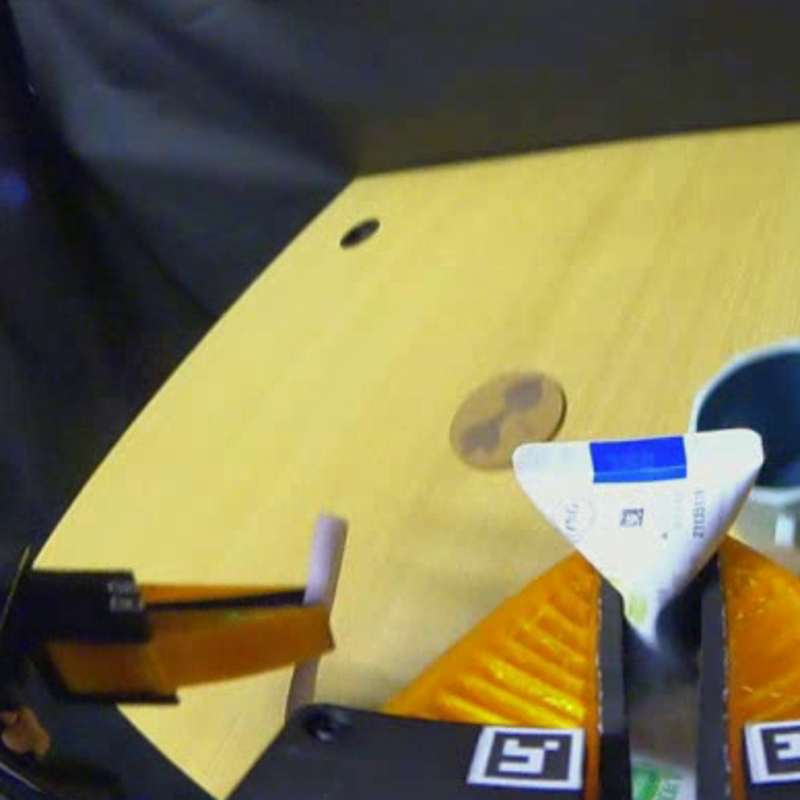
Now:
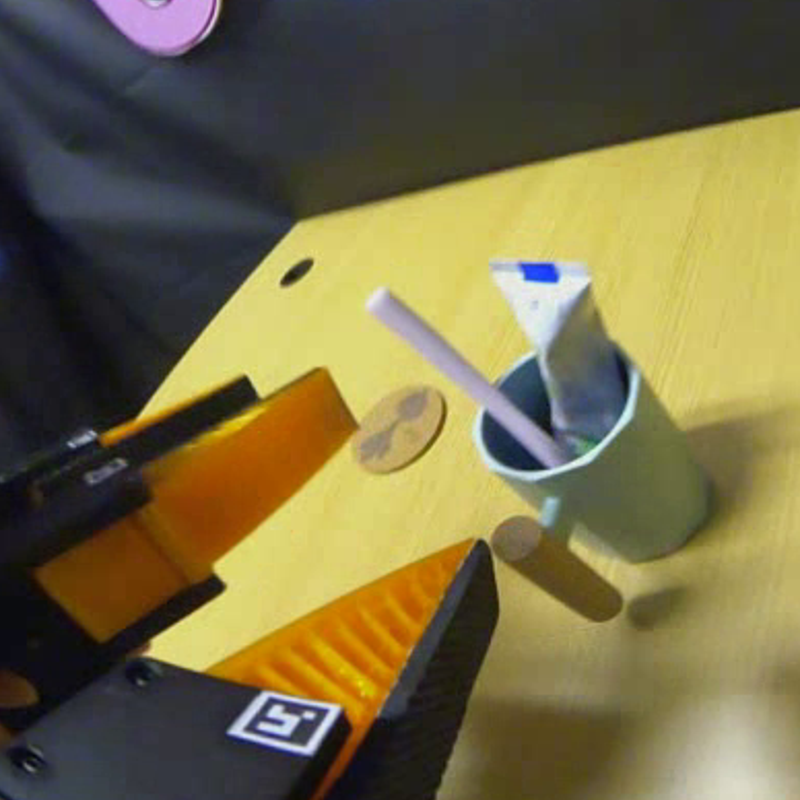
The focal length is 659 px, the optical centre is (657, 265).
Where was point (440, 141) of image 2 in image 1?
[543, 109]
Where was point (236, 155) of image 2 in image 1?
[301, 103]
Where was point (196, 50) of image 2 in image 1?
out of view
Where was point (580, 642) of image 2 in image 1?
hidden
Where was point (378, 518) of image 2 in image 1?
[487, 523]
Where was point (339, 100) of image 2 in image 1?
[436, 55]
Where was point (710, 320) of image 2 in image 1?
out of view
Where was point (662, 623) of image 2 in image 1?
out of view
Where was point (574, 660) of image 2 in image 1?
hidden
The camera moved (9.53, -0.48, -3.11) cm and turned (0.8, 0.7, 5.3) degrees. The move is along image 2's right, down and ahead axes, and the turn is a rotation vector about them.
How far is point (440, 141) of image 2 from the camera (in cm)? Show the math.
In image 1: (543, 109)
Lens distortion: too large to triangulate
Depth by eye ≈ 66.6 cm
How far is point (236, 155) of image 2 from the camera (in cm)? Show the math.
In image 1: (301, 103)
Lens distortion: too large to triangulate
Depth by eye ≈ 70.7 cm
